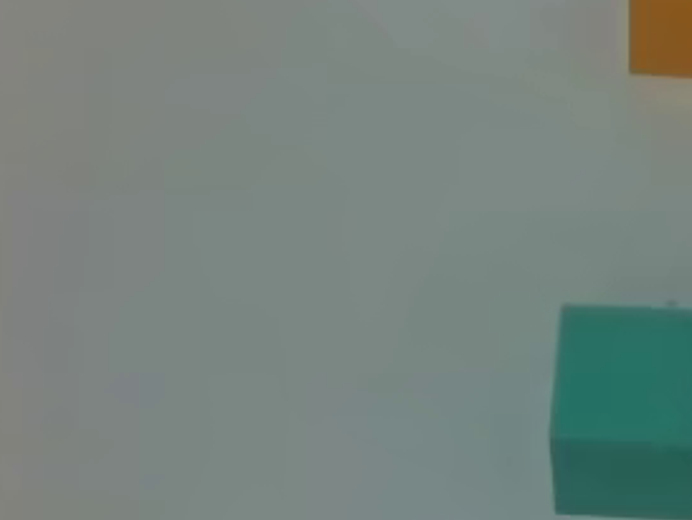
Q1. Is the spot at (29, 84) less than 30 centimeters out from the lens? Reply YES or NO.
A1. NO

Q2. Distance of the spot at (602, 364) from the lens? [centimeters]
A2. about 39.0 centimeters

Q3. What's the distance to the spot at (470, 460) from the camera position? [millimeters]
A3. about 423 millimeters

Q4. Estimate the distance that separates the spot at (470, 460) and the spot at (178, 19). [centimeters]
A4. about 21.3 centimeters

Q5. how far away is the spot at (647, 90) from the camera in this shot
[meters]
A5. about 0.503 meters

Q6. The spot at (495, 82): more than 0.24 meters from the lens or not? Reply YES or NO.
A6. YES

